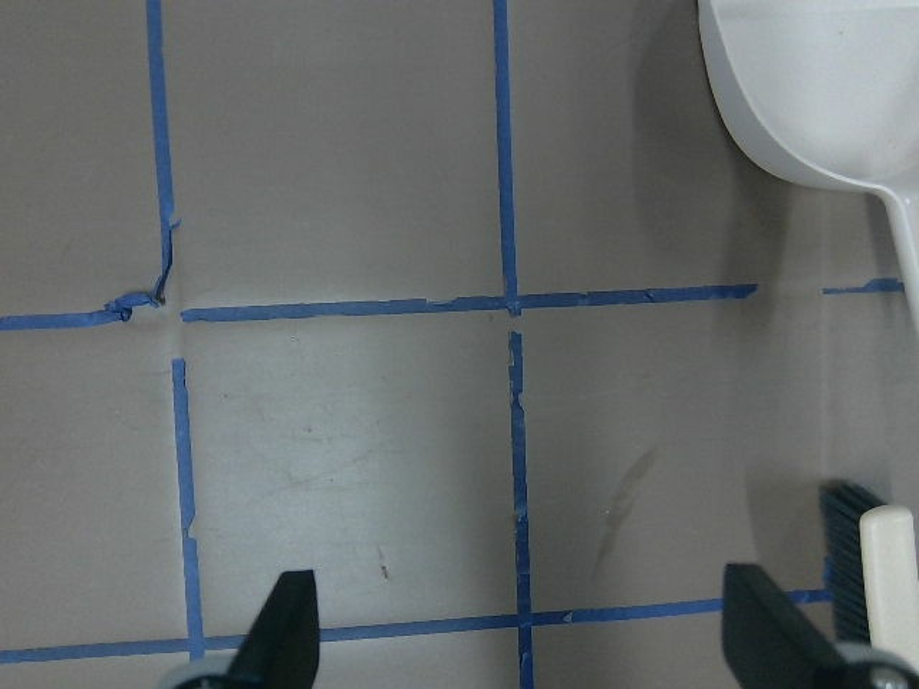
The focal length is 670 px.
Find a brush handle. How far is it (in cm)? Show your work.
Location: (885, 527)
Edge pixels: (885, 505), (897, 654)
Span in pixels = √((897 - 885)² + (654 - 505)²) = 149 px
Physical span ≈ 10.9 cm
Distance from the camera = focal length · physical span / span in pixels = 670 · 10.9 / 149 = 49.0 cm
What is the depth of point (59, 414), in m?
0.47
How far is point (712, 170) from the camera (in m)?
0.49
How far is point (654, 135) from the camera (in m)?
0.49
